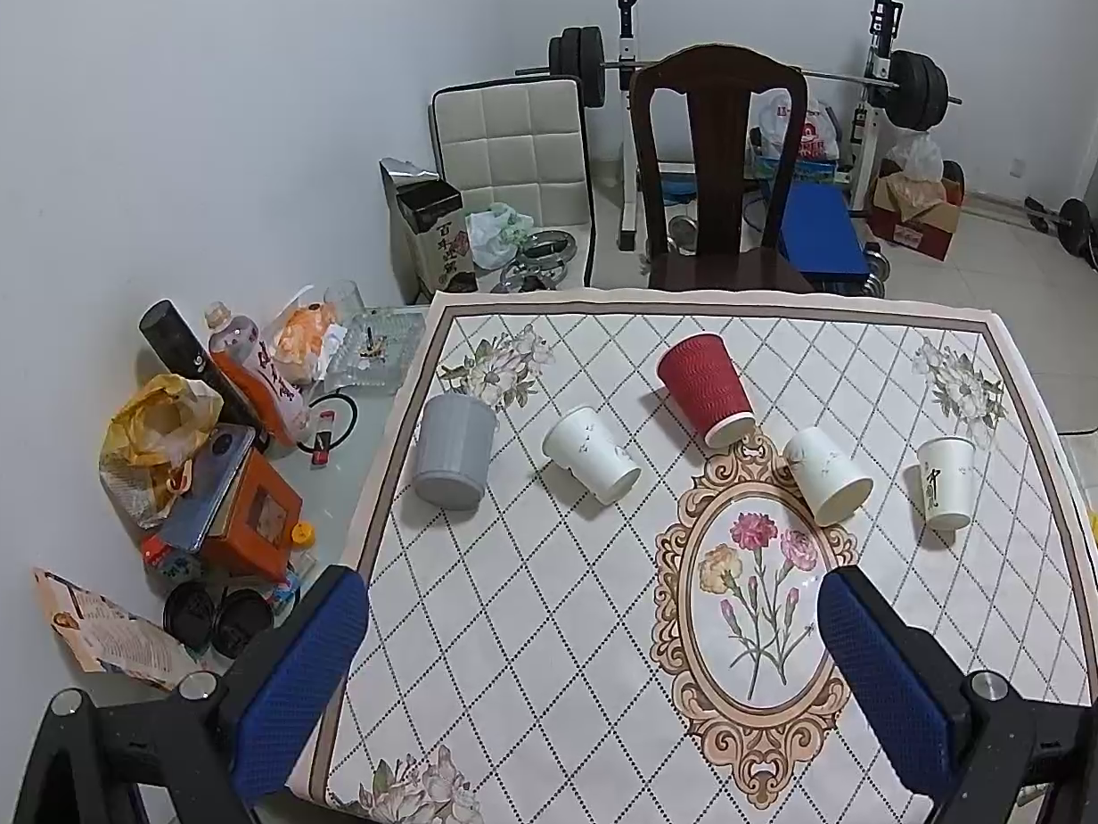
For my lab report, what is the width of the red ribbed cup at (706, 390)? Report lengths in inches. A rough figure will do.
3 in.

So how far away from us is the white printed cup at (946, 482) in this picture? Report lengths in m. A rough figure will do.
0.49 m.

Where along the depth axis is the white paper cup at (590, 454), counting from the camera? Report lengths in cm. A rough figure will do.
55 cm.

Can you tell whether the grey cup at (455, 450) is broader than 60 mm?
Yes.

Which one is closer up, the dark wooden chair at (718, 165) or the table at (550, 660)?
The table.

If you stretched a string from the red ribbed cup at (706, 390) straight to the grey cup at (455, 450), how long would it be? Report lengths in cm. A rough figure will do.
27 cm.

